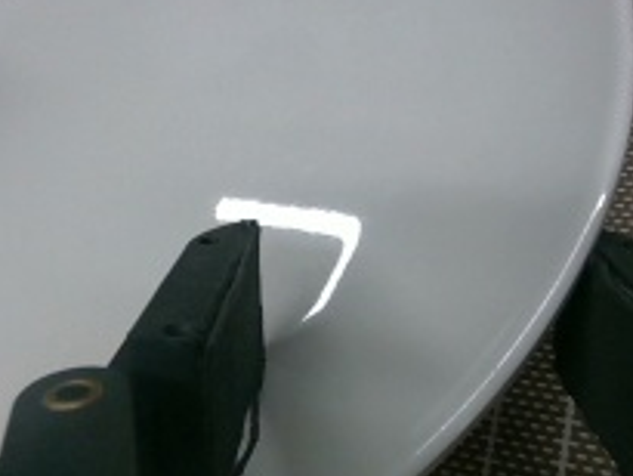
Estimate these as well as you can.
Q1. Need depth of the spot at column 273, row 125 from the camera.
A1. 12.7 centimeters

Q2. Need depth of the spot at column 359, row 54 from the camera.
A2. 12.4 centimeters

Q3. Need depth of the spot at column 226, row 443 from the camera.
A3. 7.4 centimeters

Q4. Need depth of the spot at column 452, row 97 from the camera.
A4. 10.5 centimeters

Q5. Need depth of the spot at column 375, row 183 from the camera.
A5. 10.6 centimeters

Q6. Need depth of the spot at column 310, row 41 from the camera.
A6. 13.4 centimeters

